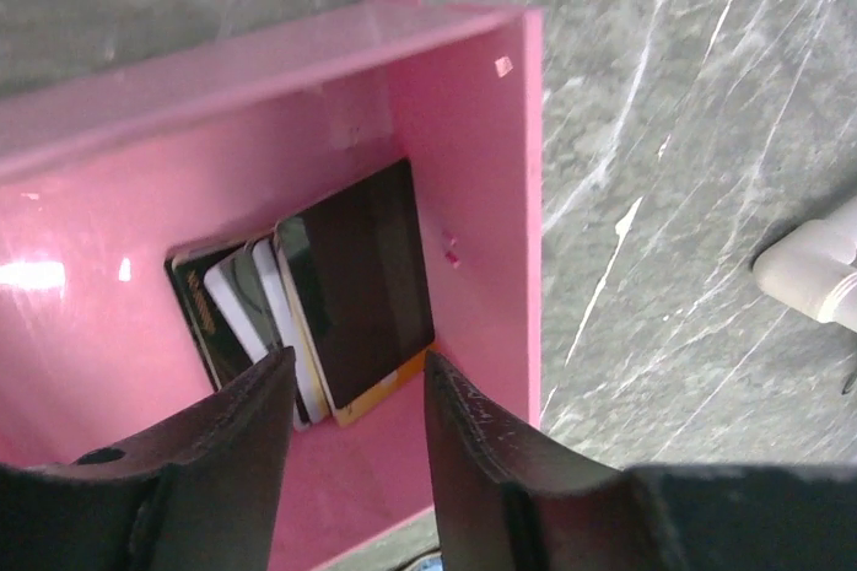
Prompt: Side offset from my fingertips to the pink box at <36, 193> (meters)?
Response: left by 0.090 m

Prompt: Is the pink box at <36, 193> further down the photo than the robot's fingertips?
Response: no

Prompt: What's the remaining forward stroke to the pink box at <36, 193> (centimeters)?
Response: roughly 3.4 cm

